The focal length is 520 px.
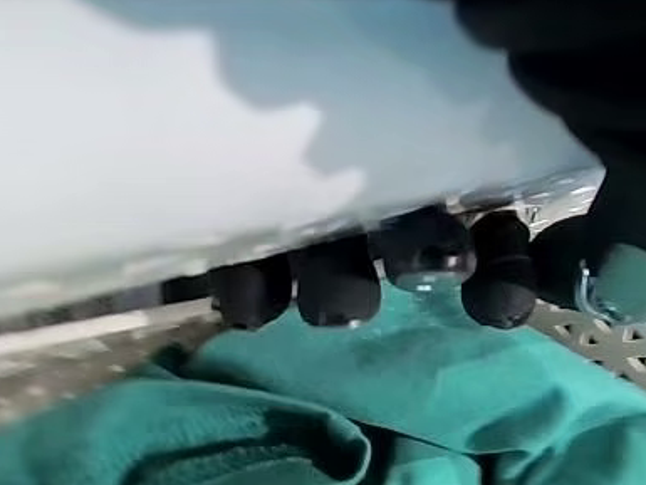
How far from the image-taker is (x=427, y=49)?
0.063 metres

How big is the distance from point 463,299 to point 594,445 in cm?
7.9

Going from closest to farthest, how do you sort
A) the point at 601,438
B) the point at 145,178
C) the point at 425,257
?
the point at 145,178
the point at 425,257
the point at 601,438

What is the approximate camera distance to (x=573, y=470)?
0.466 ft

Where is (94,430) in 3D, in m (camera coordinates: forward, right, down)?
(0.150, -0.062, 0.052)

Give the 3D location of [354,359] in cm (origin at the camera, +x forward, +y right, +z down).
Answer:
(15.2, 0.9, 3.5)

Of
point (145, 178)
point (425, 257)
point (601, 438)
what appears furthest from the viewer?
point (601, 438)

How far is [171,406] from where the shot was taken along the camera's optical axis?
14.7 centimetres

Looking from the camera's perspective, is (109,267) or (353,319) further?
(353,319)

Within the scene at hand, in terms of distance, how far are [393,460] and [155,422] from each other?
0.066m

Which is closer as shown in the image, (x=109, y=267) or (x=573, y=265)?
(x=109, y=267)

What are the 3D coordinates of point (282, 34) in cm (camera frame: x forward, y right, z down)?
(5.6, -0.4, -2.1)

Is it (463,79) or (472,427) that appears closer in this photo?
(463,79)

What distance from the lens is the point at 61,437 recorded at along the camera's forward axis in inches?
6.02

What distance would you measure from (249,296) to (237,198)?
0.044m

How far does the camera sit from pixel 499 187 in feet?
0.279

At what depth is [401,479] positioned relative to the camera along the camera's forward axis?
0.468ft

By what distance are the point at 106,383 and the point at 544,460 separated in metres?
0.128

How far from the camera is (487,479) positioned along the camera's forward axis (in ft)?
0.486

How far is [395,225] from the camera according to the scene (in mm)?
90

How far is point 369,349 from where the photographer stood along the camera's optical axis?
0.498ft

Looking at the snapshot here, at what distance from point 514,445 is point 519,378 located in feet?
0.063

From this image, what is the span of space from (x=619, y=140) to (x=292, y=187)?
40 mm
